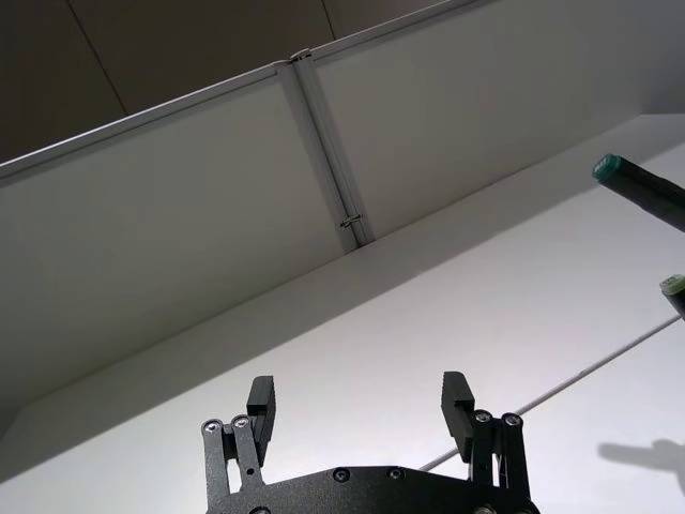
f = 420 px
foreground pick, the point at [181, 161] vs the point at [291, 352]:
The point at [291, 352].
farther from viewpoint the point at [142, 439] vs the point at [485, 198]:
The point at [485, 198].
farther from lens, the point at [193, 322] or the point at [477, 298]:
The point at [193, 322].
